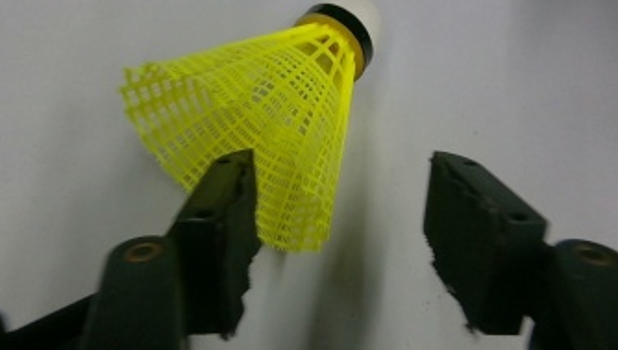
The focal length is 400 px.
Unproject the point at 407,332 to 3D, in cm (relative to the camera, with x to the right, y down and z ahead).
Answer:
(3.1, 4.9, 12.5)

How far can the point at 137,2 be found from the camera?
0.15 meters

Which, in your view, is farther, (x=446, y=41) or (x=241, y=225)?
(x=446, y=41)

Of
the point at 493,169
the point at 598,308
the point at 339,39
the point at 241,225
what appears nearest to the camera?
the point at 598,308

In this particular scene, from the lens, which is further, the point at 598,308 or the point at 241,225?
the point at 241,225

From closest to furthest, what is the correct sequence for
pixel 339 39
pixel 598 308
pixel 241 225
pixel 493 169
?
pixel 598 308 → pixel 241 225 → pixel 339 39 → pixel 493 169

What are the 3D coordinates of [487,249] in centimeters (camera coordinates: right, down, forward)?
(3.3, 1.4, 7.5)

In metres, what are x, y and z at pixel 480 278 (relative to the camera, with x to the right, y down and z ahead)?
(0.033, 0.020, 0.078)

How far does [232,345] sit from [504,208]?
0.288ft

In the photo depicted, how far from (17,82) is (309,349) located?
13.3 cm

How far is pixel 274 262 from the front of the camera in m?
0.13

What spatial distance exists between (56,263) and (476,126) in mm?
146

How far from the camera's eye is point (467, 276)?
83mm

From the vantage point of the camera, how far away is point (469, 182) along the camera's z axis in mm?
85

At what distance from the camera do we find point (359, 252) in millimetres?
130

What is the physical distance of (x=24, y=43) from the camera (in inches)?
5.53

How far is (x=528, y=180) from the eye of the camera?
13.9cm

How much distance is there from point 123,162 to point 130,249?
0.07 metres

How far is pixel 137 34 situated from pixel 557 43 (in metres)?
0.16

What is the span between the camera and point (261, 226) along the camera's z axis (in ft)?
0.41

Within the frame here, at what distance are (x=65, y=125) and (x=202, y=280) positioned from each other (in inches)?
3.74

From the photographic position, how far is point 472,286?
81 millimetres

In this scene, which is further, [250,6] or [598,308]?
[250,6]
